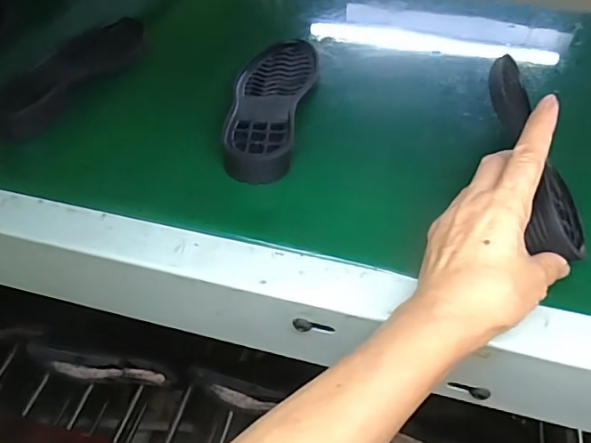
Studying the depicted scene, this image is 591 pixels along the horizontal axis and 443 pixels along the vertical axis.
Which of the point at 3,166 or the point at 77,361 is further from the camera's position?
the point at 77,361

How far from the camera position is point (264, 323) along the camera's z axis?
0.367 m

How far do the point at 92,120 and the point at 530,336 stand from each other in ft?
1.530

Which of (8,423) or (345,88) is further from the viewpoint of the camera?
(8,423)

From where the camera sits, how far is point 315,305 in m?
0.341

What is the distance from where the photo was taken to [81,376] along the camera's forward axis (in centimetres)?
66.7

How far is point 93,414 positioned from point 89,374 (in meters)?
0.253

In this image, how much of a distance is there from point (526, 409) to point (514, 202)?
0.509ft

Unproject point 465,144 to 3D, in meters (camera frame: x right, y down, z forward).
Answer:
(0.152, -0.069, 0.462)

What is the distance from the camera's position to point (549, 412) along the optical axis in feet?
1.167

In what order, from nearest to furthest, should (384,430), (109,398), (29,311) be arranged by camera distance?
1. (384,430)
2. (29,311)
3. (109,398)

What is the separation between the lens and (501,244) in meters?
0.298

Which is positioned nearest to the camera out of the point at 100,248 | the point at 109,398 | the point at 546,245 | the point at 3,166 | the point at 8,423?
the point at 546,245

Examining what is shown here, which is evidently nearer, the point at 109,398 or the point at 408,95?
the point at 408,95

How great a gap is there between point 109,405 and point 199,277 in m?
0.615

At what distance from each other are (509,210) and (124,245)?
260 millimetres

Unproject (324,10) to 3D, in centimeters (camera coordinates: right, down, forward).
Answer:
(5.1, -37.6, 92.0)

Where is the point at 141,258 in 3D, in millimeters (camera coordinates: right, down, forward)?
(-109, 26, 366)

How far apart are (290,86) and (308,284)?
24.7cm

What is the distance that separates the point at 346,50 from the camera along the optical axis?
56.5 cm

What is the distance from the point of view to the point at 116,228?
1.254 ft

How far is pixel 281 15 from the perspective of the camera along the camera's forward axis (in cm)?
90.8

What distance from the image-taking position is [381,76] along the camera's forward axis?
535mm
